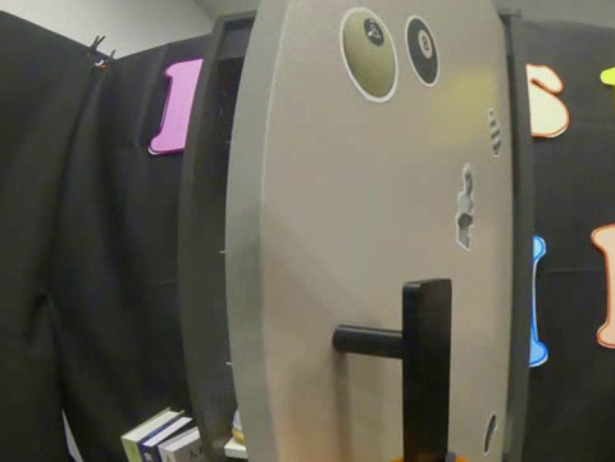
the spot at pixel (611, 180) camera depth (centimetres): 48
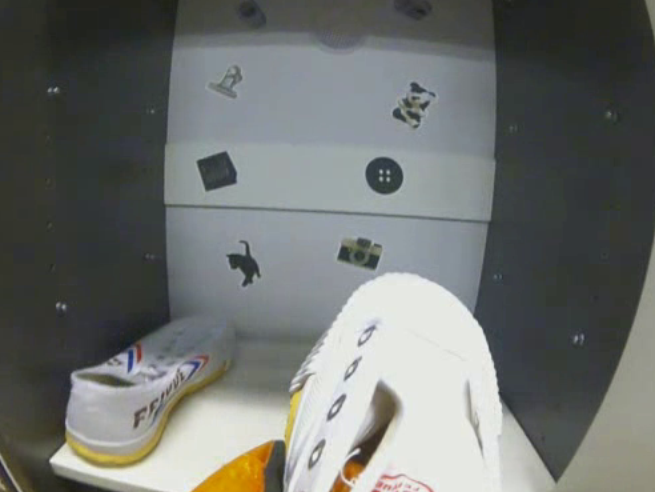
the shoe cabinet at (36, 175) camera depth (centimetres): 22
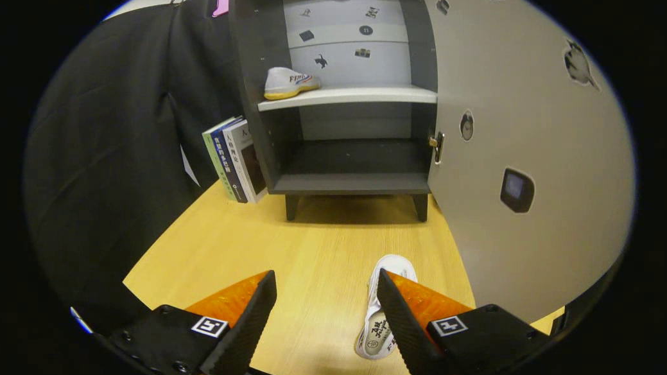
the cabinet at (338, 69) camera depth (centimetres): 50
